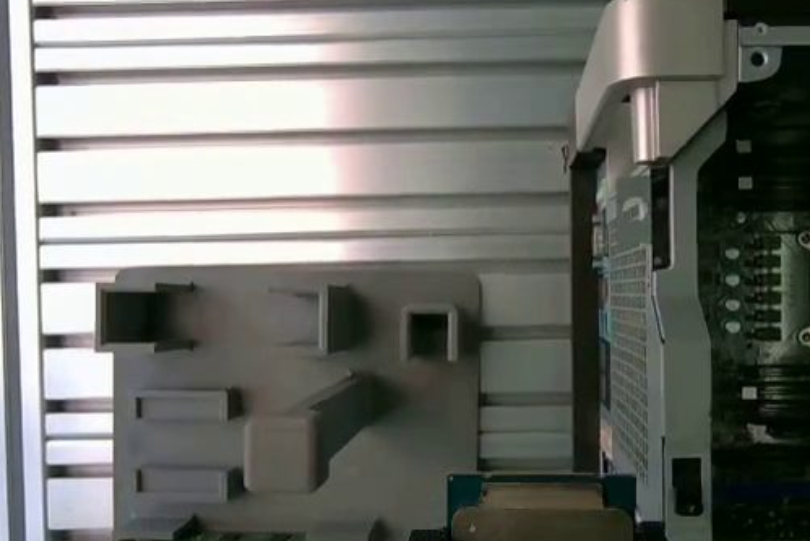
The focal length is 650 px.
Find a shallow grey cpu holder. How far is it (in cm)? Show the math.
Pixel: (232, 510)
Edges: (116, 443), (476, 436)
Size in the image = sqrt((476 - 116)**2 + (443 - 436)**2) = 360 px
True size ~ 21.6 cm
Depth = focal length * true size / size in the image = 650 * 21.6 / 360 = 39.0 cm
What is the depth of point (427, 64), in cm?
38.8
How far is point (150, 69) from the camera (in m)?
0.389
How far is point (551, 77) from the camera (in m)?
0.387
